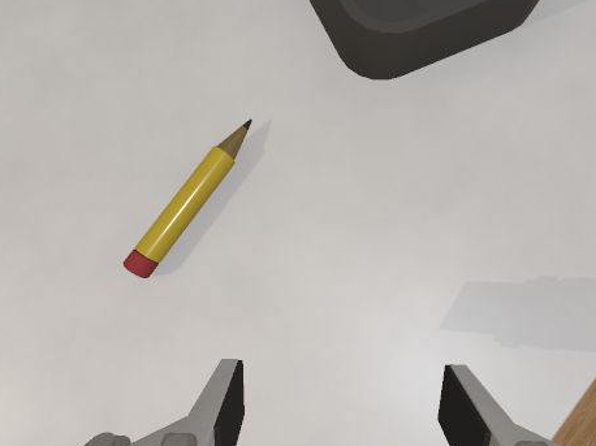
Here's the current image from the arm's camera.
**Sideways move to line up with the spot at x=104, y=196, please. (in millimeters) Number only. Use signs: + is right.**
-124

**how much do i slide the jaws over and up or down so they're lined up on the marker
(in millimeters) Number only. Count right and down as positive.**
-74, -44

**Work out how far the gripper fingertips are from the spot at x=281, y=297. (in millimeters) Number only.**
73

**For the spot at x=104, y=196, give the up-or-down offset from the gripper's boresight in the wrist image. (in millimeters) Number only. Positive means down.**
-46

